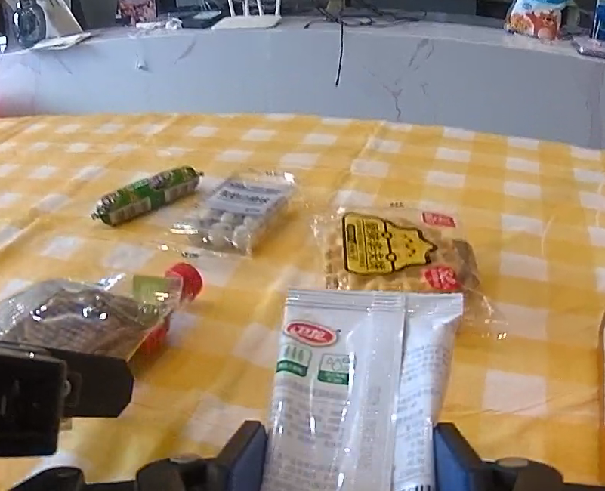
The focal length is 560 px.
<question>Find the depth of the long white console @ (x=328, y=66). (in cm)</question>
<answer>Around 153.4 centimeters</answer>
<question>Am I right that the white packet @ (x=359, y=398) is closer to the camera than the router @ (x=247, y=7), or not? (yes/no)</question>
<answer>Yes</answer>
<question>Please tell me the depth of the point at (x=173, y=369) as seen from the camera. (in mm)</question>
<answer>Around 275 millimeters</answer>
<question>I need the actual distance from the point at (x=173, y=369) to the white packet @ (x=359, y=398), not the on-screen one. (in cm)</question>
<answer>Around 15.0 centimeters</answer>
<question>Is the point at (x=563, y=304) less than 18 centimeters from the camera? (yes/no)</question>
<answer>No</answer>
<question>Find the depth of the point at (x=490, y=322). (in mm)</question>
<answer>Around 294 millimeters</answer>
